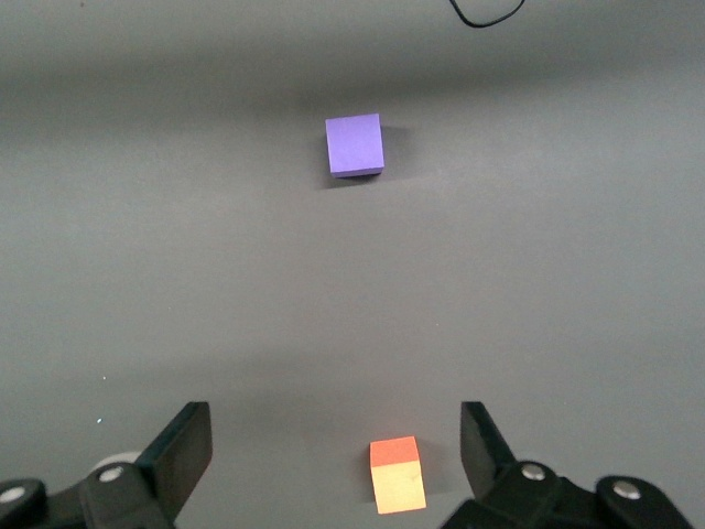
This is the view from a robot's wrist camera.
The surface at (453, 45) has a depth from the camera of 527 millimeters.
The surface at (90, 65) has a depth from the camera of 540 millimeters.
The surface at (610, 386) has a depth from the camera of 561 millimeters.
The surface at (85, 302) has a depth from the camera of 570 millimeters.
The surface at (389, 162) has a depth from the camera of 542 millimeters.
The surface at (107, 272) has a depth from the camera of 565 millimeters.
